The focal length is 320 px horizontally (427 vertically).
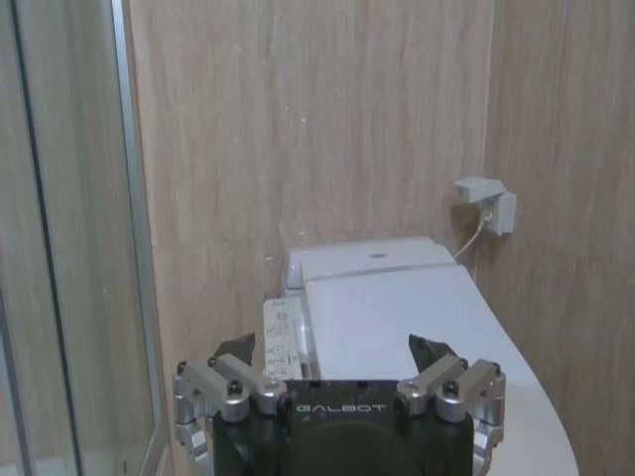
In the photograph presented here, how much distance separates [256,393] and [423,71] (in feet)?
3.362

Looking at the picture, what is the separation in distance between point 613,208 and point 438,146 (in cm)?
46.3

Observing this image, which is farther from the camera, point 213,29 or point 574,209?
point 213,29

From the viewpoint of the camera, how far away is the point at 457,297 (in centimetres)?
68.7

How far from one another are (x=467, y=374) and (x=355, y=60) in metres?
0.913

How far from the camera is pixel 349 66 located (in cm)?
94.6

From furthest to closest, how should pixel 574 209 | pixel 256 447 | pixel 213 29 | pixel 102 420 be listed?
pixel 213 29
pixel 574 209
pixel 102 420
pixel 256 447

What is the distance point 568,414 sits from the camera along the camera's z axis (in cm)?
83.7

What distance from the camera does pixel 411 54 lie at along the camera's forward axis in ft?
3.214

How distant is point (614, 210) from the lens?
706 millimetres

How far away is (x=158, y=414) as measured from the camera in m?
0.968

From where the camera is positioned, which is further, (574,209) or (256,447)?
(574,209)

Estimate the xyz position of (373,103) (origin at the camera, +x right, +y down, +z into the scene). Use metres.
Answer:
(0.156, -0.316, 0.977)

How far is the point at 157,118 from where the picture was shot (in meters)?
0.869

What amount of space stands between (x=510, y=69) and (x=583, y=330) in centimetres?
58.0

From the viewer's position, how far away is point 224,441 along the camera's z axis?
0.416ft

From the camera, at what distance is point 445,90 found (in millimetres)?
1021

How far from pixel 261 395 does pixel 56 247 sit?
574 millimetres

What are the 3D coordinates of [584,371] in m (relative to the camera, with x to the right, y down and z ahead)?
(0.640, 0.233, 0.787)

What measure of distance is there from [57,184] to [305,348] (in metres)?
0.486

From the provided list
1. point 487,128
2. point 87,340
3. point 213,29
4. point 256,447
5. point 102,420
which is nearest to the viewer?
point 256,447

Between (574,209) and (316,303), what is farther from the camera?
(574,209)

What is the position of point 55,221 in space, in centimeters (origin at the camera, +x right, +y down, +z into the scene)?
(-43.9, -2.7, 53.2)
